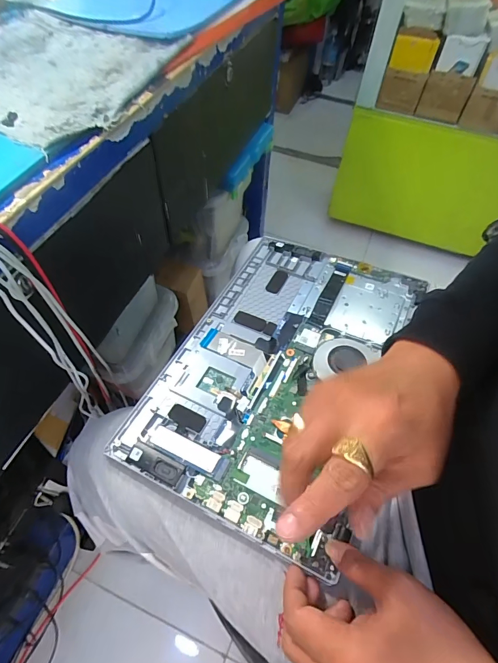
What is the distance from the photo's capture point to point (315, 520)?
190 millimetres

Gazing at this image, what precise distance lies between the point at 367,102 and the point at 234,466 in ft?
4.60

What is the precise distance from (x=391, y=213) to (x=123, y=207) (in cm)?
112.4

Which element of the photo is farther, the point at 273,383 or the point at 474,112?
the point at 474,112

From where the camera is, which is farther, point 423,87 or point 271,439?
point 423,87

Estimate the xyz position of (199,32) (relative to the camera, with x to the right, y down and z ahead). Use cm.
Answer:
(-6.5, -39.6, 49.5)

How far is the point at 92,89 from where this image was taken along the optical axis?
0.40 m

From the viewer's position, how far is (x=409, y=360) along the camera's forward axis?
10.48 inches

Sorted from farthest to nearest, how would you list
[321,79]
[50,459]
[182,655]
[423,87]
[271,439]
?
[321,79] > [423,87] > [182,655] > [50,459] > [271,439]

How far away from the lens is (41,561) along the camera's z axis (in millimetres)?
712

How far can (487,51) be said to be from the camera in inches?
37.89

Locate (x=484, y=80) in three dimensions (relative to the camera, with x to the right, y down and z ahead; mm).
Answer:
(634, -676, 1008)

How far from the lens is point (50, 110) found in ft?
1.24

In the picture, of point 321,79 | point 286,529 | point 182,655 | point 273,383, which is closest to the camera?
point 286,529

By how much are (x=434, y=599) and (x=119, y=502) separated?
273 mm

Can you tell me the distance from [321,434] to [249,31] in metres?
0.67

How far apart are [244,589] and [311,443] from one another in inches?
7.10

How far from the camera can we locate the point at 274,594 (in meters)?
0.31

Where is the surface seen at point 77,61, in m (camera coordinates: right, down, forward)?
(-0.200, -0.316, 0.437)

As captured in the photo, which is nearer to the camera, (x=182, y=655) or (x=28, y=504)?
(x=28, y=504)

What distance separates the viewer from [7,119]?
14.12 inches

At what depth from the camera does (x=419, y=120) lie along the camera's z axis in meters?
1.10

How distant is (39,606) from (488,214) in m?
1.61
